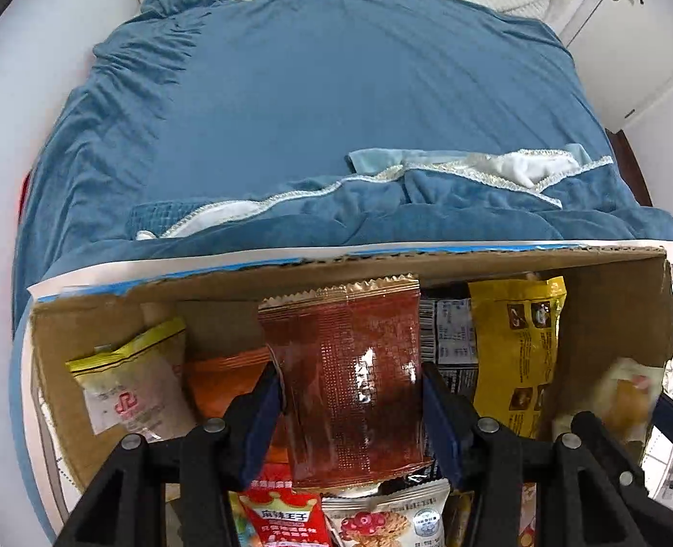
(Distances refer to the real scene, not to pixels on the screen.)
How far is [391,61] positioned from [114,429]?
2.357ft

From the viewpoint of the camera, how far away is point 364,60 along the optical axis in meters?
0.515

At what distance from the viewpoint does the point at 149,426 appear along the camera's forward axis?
4.67 inches

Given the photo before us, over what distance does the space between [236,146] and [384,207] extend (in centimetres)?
32.1

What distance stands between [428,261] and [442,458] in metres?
0.061

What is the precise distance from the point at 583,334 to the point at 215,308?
0.249 m

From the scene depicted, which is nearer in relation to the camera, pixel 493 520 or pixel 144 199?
pixel 493 520

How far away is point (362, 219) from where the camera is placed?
0.762ft

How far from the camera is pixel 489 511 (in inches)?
1.58

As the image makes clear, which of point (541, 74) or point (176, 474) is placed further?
point (541, 74)

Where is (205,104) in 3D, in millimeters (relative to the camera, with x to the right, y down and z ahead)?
(-261, -335, 478)

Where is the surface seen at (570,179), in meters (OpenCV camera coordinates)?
(0.278, -0.118, 0.260)

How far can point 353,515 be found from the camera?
14.0cm

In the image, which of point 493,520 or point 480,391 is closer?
point 493,520

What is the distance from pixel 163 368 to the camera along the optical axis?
5.67 inches

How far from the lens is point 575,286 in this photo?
15.2cm

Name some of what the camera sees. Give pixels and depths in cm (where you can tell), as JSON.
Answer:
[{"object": "yellow bag", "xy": [515, 348], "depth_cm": 14.2}, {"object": "open cardboard box", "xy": [611, 299]}, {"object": "dark red snack packet", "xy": [351, 387], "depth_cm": 10.3}, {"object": "red pack", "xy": [288, 522], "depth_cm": 14.4}, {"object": "white cabinet door", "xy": [637, 34]}, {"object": "blue cover", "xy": [323, 106], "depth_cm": 48.8}]

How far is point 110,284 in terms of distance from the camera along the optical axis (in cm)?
8.0
